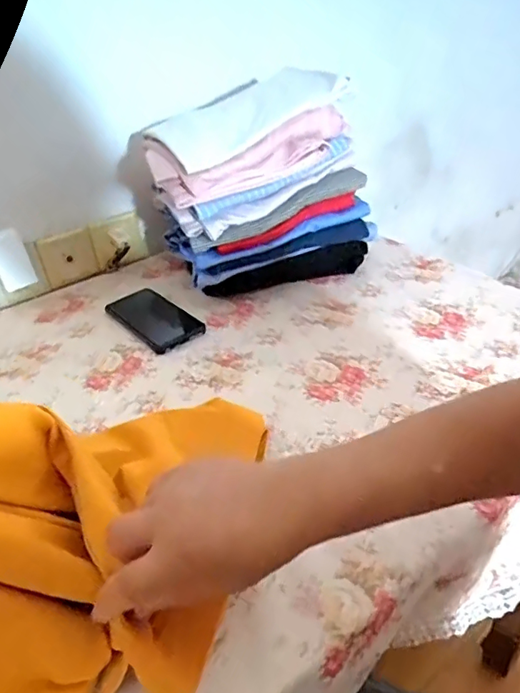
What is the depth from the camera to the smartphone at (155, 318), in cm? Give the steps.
Edges: (105, 307), (205, 330)
Physical size across the view ≈ 14.5 cm
Size in the image = √((205 - 105)² + (330 - 307)²) = 103 px
Focal length ≈ 510 px
Distance from the camera = focal length · physical size / size in the image = 510 · 14.5 / 103 = 71.8 cm
